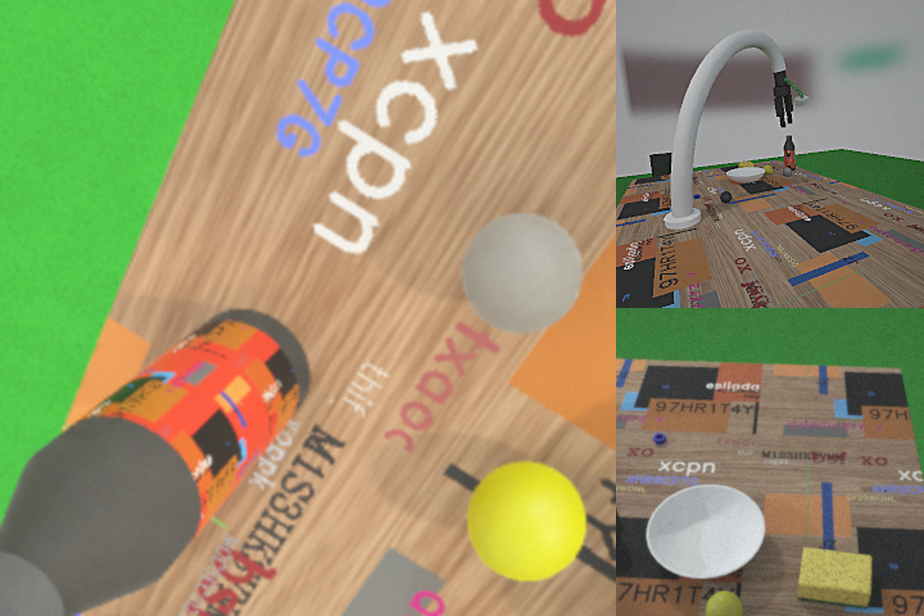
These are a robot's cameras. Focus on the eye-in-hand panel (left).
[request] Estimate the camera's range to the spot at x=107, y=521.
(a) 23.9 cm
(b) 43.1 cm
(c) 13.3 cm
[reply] (a)
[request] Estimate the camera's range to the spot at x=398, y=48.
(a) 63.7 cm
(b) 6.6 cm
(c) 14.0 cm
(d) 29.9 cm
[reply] (d)
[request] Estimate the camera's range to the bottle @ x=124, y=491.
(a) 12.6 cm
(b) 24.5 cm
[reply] (b)
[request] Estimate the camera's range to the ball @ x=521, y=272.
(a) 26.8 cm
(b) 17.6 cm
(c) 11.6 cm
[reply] (a)
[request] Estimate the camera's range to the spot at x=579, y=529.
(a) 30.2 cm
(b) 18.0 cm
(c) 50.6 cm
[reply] (a)
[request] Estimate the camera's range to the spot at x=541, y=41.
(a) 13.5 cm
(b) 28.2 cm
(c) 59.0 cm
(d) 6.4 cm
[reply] (b)
